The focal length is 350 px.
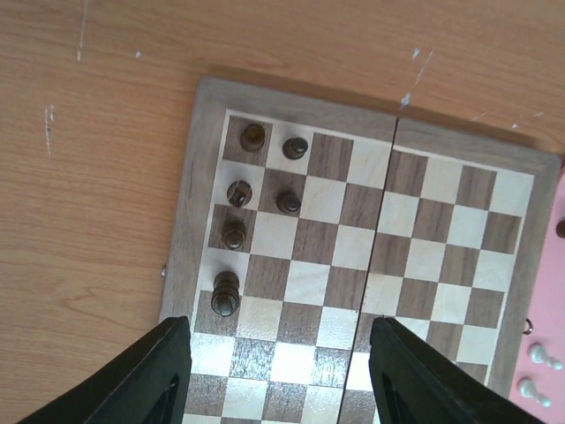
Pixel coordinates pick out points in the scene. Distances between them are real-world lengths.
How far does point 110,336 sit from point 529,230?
0.337 metres

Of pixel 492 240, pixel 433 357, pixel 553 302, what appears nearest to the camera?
pixel 433 357

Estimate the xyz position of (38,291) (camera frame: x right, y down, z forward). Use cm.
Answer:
(-17.7, 5.7, 25.0)

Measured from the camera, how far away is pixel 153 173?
25.5 centimetres

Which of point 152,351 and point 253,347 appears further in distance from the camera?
point 253,347

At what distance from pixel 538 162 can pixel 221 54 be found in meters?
0.259

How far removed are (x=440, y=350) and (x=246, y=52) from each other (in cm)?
27.4

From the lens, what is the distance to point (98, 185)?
250mm

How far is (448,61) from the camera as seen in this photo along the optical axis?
27.7 centimetres

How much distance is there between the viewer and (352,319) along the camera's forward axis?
25.7 centimetres

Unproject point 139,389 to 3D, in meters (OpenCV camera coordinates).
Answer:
(-0.026, 0.033, 0.063)

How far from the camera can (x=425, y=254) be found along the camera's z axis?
0.261 metres

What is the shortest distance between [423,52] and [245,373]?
0.929ft

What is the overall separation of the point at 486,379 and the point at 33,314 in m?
0.357

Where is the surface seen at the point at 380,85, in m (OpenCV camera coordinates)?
(0.080, -0.102, 0.272)

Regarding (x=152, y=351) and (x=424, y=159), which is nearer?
(x=152, y=351)

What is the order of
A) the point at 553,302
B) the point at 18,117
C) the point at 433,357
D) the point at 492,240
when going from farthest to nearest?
the point at 553,302 → the point at 492,240 → the point at 18,117 → the point at 433,357

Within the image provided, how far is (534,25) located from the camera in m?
0.284

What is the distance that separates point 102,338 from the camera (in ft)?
0.852

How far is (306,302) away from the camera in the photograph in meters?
0.252

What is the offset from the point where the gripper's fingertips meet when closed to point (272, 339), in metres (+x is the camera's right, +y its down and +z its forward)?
(-0.006, 0.057, 0.156)

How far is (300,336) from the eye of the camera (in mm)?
253

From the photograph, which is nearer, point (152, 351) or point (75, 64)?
point (152, 351)

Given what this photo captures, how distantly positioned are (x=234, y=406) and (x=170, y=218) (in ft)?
0.480

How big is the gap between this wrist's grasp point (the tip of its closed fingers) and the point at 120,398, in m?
0.047

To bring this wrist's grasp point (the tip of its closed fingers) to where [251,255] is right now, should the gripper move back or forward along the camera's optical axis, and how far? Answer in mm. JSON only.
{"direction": "forward", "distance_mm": 149}

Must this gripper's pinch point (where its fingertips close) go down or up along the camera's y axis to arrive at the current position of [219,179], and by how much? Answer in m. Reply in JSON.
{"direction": "up", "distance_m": 0.058}
